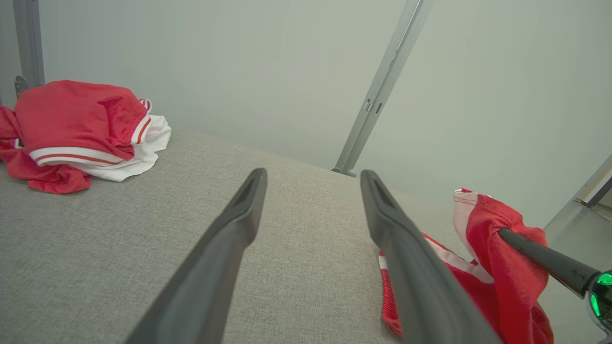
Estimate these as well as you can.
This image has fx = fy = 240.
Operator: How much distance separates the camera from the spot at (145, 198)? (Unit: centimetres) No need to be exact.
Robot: Maybe 27 cm.
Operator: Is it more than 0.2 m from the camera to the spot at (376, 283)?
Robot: Yes
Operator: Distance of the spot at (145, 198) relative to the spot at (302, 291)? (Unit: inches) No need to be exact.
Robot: Around 8 in, point to point.
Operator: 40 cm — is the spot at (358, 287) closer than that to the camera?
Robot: Yes
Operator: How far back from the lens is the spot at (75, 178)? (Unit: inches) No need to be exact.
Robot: Close to 10 in.
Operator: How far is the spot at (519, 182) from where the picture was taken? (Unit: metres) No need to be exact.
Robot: Approximately 0.91 m.
